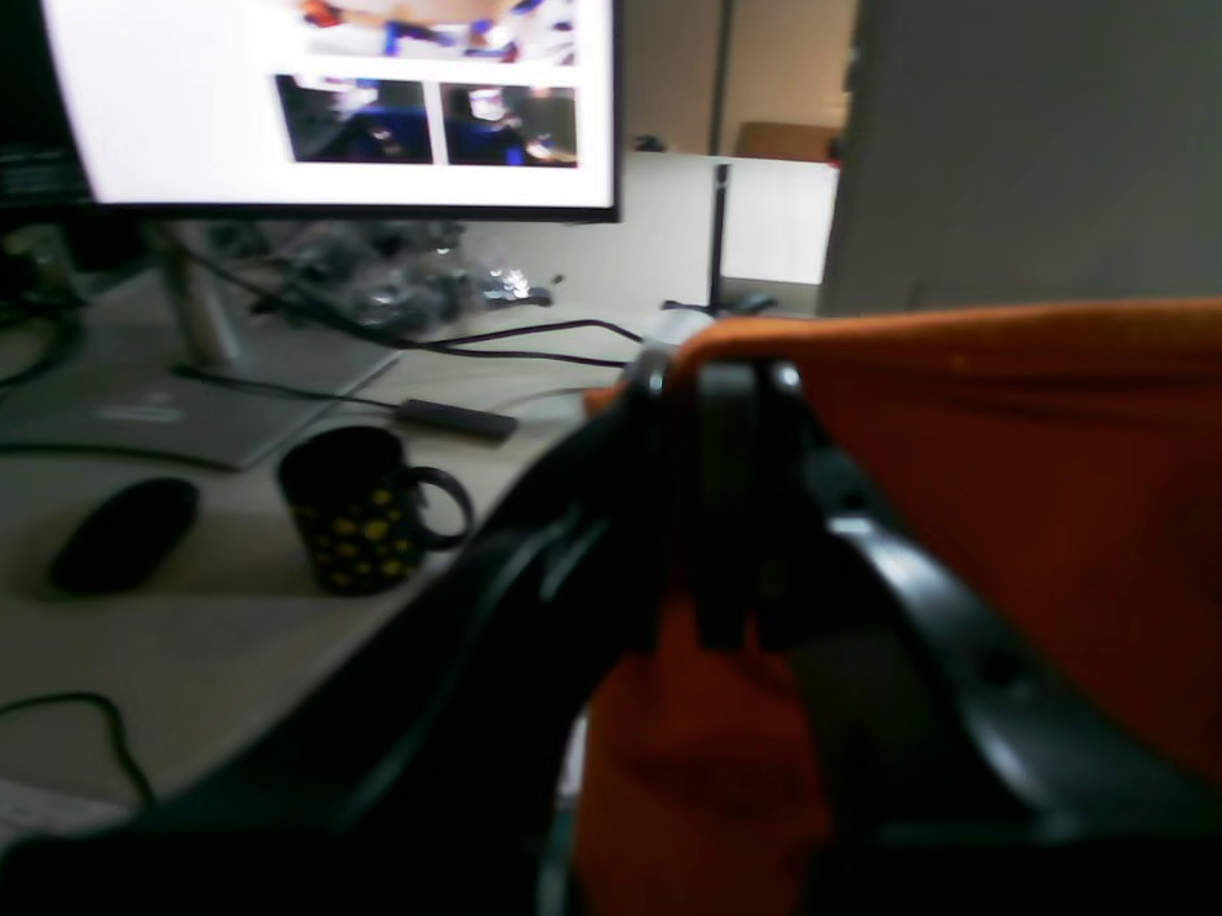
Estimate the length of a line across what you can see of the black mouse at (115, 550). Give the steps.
Actual span ≈ 10.9 cm
Endpoints: (76, 594), (179, 480)
Apparent span = √((179 − 76)² + (594 − 480)²) = 154 px
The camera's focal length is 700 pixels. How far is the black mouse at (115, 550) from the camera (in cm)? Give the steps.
Distance = focal length × actual span / apparent span = 700 × 10.9 / 154 = 49.5 cm
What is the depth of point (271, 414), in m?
0.66
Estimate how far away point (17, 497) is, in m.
0.55
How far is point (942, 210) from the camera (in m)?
0.70
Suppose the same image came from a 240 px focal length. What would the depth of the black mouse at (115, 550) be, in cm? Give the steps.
Distance = focal length × actual span / apparent span = 240 × 10.9 / 154 = 17.0 cm
